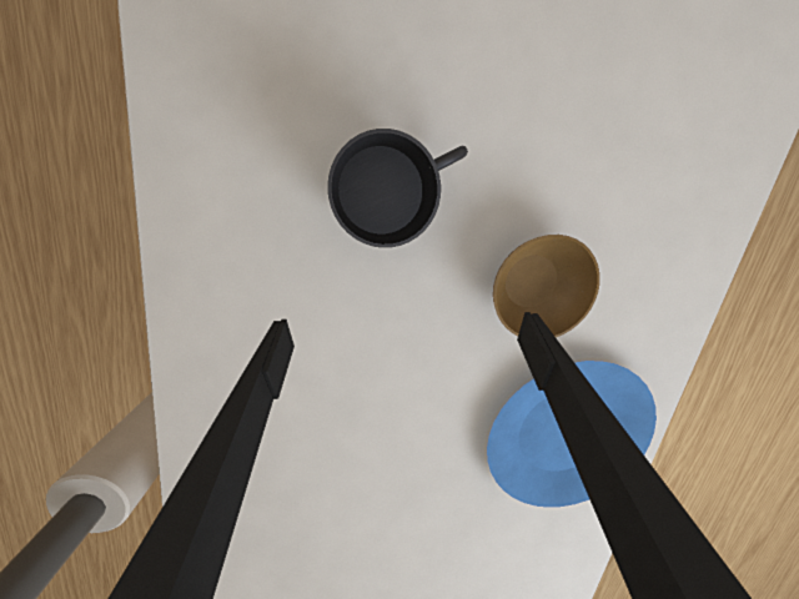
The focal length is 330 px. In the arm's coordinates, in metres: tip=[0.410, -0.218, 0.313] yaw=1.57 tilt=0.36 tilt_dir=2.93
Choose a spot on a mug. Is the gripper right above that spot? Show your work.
Mug: pixel (386, 186)
Going straight down, the gripper lands at: (379, 242)
Gap right in the image ≈ 0.008 m
Gap up in the image ≈ 0.056 m
Image right, in the arm's axes = (cos(yaw), sin(yaw)) = (cos(1.57), sin(1.57)) = (0.001, 1.000)
Image up, in the arm's axes = (-sin(yaw), cos(yaw)) = (-1.000, 0.001)
Move = gap right · image right + gap up · image up = 0.008 · (0.001, 1.000) + 0.056 · (-1.000, 0.001) = (-0.056, 0.008) m
Goal = tip + move = (0.410, -0.218) + (-0.056, 0.008) = (0.354, -0.210) m
Distance to move = √((-0.056)² + 0.008²) = 0.057 m
Lined up (within 0.02 m)? 0.057 ≥ 0.02, so no
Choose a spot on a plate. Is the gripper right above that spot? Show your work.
Plate: pixel (541, 447)
Going straight down, the gripper lands at: (379, 242)
Gap right in the image ≈ 0.209 m
Gap up in the image ≈ -0.288 m
Image right, in the arm's axes = (cos(yaw), sin(yaw)) = (cos(1.57), sin(1.57)) = (0.001, 1.000)
Image up, in the arm's axes = (-sin(yaw), cos(yaw)) = (-1.000, 0.001)
Move = gap right · image right + gap up · image up = 0.209 · (0.001, 1.000) + (-0.288) · (-1.000, 0.001) = (0.288, 0.209) m
Goal = tip + move = (0.410, -0.218) + (0.288, 0.209) = (0.698, -0.009) m
Distance to move = √(0.288² + 0.209²) = 0.356 m
Lined up (within 0.02 m)? 0.356 ≥ 0.02, so no
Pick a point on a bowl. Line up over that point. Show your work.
Bowl: pixel (547, 283)
Going straight down, the gripper lands at: (379, 242)
Gap right in the image ≈ 0.191 m
Gap up in the image ≈ -0.054 m
Image right, in the arm's axes = (cos(yaw), sin(yaw)) = (cos(1.57), sin(1.57)) = (0.001, 1.000)
Image up, in the arm's axes = (-sin(yaw), cos(yaw)) = (-1.000, 0.001)
Move = gap right · image right + gap up · image up = 0.191 · (0.001, 1.000) + (-0.054) · (-1.000, 0.001) = (0.054, 0.191) m
Goal = tip + move = (0.410, -0.218) + (0.054, 0.191) = (0.464, -0.027) m
Distance to move = √(0.054² + 0.191²) = 0.198 m
Lined up before the move (within 0.02 m)? 0.198 ≥ 0.02, so no
